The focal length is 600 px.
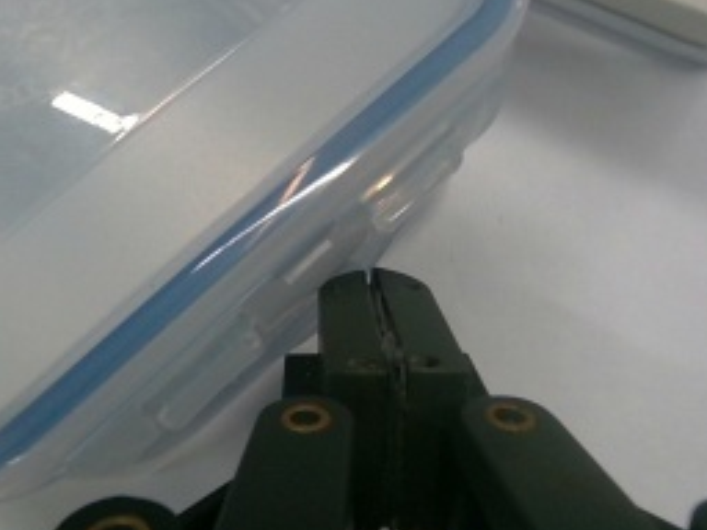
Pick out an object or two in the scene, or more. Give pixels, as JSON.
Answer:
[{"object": "box", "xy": [78, 161]}]

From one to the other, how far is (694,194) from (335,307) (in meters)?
0.110

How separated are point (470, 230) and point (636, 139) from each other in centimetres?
5.2

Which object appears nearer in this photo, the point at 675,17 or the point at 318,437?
the point at 318,437

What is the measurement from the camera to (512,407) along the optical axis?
0.247 ft

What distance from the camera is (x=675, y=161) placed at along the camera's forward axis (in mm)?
161

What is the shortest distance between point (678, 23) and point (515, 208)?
0.216 feet

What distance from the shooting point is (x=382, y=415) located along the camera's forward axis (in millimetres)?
78

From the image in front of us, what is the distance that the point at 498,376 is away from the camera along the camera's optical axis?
14.1 centimetres

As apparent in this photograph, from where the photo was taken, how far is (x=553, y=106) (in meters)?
0.168

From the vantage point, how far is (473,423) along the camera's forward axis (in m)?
0.071

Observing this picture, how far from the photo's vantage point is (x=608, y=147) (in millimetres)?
163

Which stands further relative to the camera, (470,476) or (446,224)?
(446,224)

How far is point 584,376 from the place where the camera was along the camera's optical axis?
0.141m

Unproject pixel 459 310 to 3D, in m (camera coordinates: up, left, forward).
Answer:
(-0.011, -0.026, 0.148)

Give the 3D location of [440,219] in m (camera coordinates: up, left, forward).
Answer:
(0.012, -0.022, 0.157)

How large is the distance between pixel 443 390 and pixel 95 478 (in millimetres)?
82
